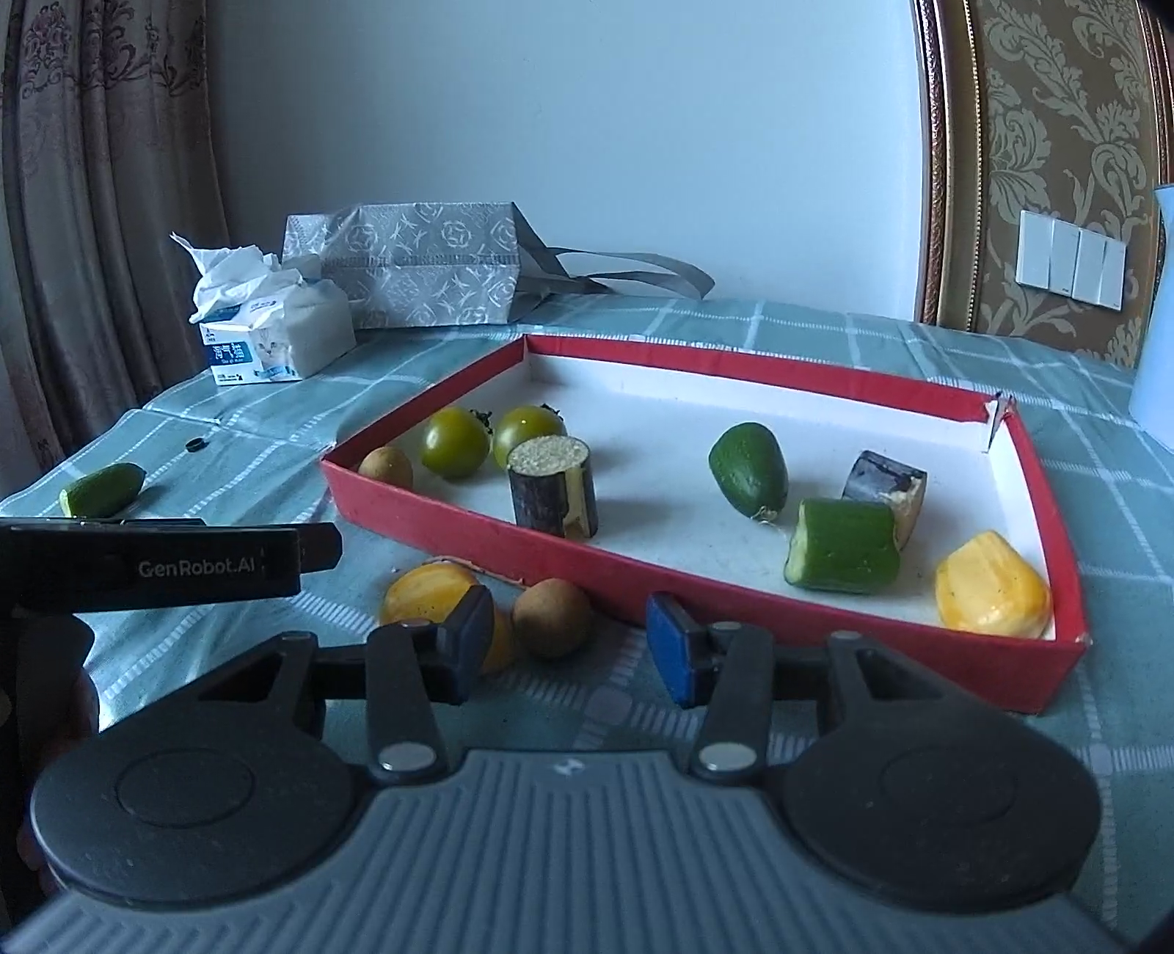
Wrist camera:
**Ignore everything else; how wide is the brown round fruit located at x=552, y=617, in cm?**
Around 2.7 cm across.

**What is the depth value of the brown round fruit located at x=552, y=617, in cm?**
16.6 cm.

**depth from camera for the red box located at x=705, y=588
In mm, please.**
Estimated at 152 mm.

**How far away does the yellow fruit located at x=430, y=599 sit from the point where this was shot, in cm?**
About 17.0 cm.

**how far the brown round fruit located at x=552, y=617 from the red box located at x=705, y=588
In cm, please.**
Roughly 4.8 cm.

